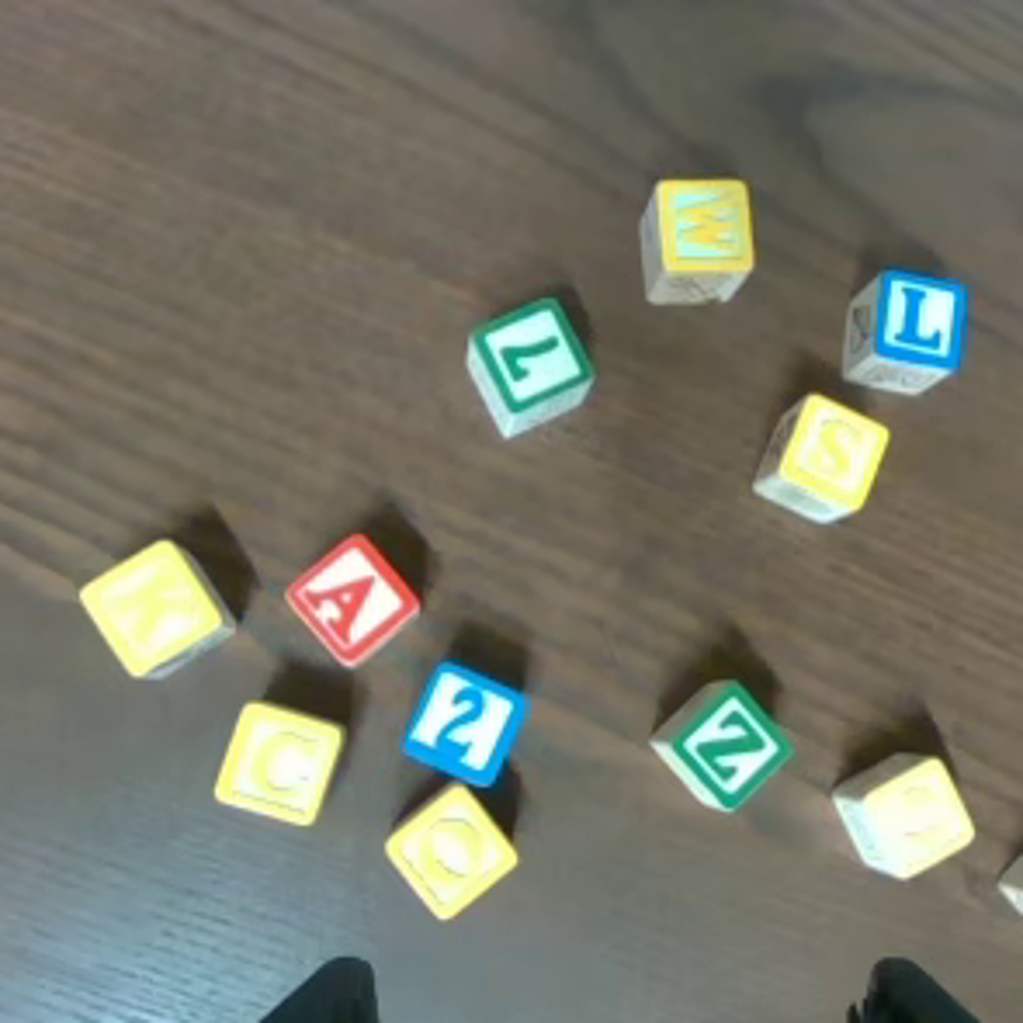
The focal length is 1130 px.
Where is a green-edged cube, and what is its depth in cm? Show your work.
Location: (525, 351)
Edges: (478, 390), (579, 344)
Apparent span = √((579 − 478)² + (390 − 344)²) = 111 px
Physical span ≈ 3.5 cm
Distance from the camera = focal length × physical span / apparent span = 1130 × 3.5 / 111 = 35.6 cm
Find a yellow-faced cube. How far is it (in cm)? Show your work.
Location: (157, 608)
Edges: (125, 560), (186, 656)
Apparent span = √((186 − 125)² + (656 − 560)²) = 114 px
Physical span ≈ 3.3 cm
Distance from the camera = focal length × physical span / apparent span = 1130 × 3.3 / 114 = 32.7 cm
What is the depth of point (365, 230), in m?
0.375
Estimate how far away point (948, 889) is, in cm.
39.1
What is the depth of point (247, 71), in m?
0.372
